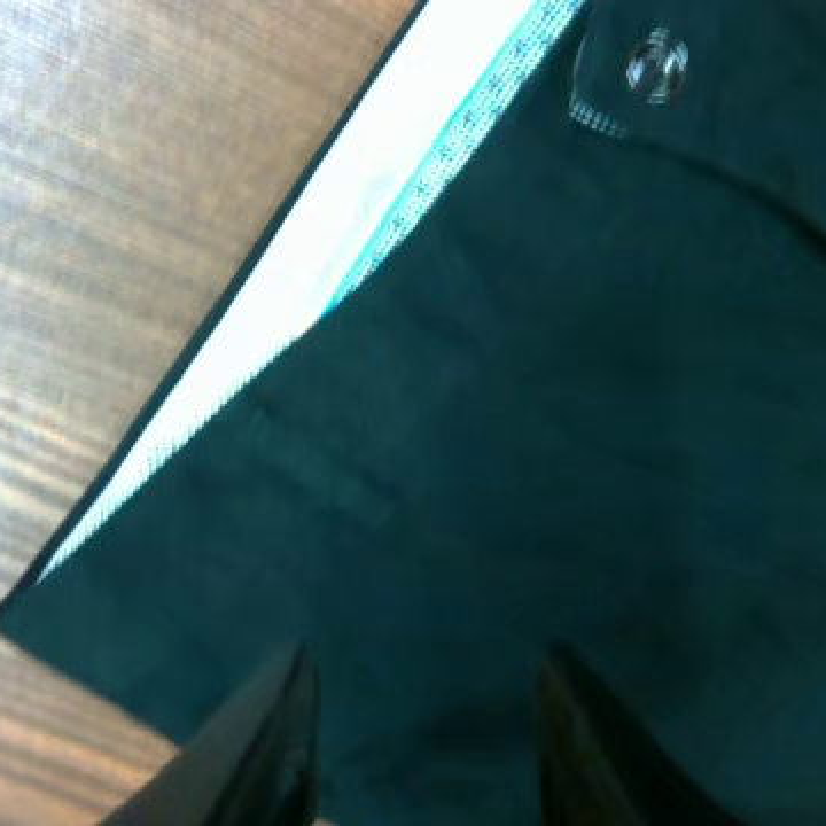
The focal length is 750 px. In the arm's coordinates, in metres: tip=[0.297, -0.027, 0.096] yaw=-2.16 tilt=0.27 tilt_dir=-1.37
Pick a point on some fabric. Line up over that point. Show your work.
Fabric: pixel (714, 423)
Going straight down, the gripper lands at: (352, 439)
Offset right in the picture ≈ 0.103 m
Offset up in the picture ≈ 0.000 m
Picture right, in the arm's axes = (cos(yaw), sin(yaw)) = (cos(-2.16), sin(-2.16)) = (-0.556, -0.831)
Picture up, in the arm's axes = (-sin(yaw), cos(yaw)) = (0.831, -0.556)
Move = offset right · picture right + offset up · picture up = 0.103 · (-0.556, -0.831) + 0.000 · (0.831, -0.556) = (-0.057, -0.086) m
New position = tip + move = (0.297, -0.027) + (-0.057, -0.086) = (0.240, -0.113) m
Distance to move = √((-0.057)² + (-0.086)²) = 0.103 m
Lined up already (within 0.02 m)? 0.103 ≥ 0.02, so no
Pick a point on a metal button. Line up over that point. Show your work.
Metal button: pixel (657, 58)
Going straight down, the gripper lands at: (352, 439)
Offset right in the picture ≈ 0.075 m
Offset up in the picture ≈ 0.095 m
Picture right, in the arm's axes = (cos(yaw), sin(yaw)) = (cos(-2.16), sin(-2.16)) = (-0.556, -0.831)
Picture up, in the arm's axes = (-sin(yaw), cos(yaw)) = (0.831, -0.556)
Move = offset right · picture right + offset up · picture up = 0.075 · (-0.556, -0.831) + 0.095 · (0.831, -0.556) = (0.037, -0.115) m
New position = tip + move = (0.297, -0.027) + (0.037, -0.115) = (0.334, -0.142) m
Distance to move = √(0.037² + (-0.115)²) = 0.121 m
Lined up already (within 0.02 m)? 0.121 ≥ 0.02, so no
